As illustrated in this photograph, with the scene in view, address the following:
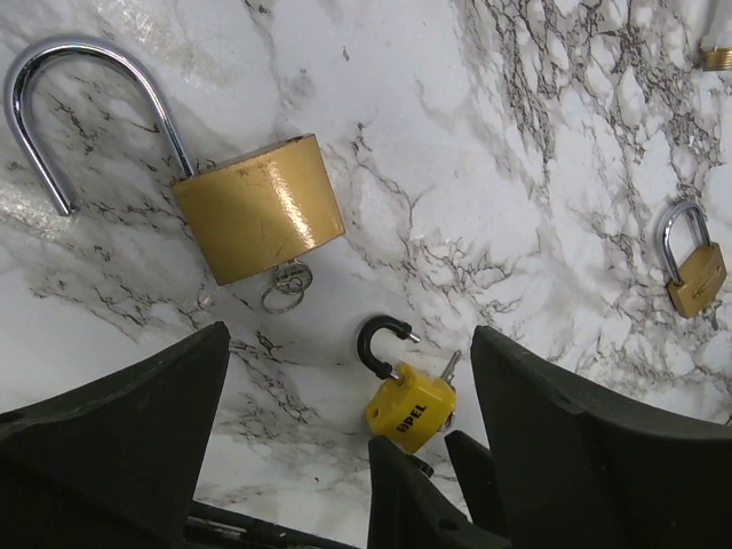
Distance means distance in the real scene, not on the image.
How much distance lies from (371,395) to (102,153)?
197 millimetres

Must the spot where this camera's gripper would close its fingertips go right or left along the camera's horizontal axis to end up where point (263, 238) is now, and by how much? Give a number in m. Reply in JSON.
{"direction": "left", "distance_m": 0.041}

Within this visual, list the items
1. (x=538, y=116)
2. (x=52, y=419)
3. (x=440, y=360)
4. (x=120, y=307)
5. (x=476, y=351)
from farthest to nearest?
1. (x=440, y=360)
2. (x=538, y=116)
3. (x=120, y=307)
4. (x=476, y=351)
5. (x=52, y=419)

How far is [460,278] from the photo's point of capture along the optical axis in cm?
28.5

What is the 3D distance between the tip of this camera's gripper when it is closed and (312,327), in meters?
0.105

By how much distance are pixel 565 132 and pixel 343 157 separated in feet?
0.500

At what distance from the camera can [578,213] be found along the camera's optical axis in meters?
0.311

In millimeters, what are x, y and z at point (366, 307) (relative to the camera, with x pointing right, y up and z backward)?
(-1, -16, -262)

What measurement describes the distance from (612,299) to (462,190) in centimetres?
18.8

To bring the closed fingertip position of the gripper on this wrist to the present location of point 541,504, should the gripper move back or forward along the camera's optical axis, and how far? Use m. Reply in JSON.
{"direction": "back", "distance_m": 0.056}

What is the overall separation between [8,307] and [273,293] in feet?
0.368

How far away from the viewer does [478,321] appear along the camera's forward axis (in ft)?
1.002

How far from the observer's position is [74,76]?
169 millimetres

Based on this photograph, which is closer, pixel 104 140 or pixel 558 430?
pixel 558 430

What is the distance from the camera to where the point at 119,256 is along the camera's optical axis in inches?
7.74

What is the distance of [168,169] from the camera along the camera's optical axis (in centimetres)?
19.3

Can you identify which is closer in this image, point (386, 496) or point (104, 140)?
point (104, 140)

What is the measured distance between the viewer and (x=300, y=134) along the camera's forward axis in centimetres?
21.2

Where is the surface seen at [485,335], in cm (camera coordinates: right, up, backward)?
(3.5, -1.7, -13.6)

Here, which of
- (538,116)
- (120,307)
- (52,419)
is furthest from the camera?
(538,116)

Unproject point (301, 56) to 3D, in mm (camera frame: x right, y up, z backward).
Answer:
(-31, 101, -201)

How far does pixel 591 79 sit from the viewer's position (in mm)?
277

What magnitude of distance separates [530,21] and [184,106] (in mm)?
190

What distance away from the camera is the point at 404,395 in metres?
0.267

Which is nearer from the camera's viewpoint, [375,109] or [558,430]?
[558,430]

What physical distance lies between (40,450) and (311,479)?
0.248m

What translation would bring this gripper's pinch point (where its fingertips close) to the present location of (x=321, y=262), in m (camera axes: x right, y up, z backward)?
(-0.019, 0.028, -0.090)
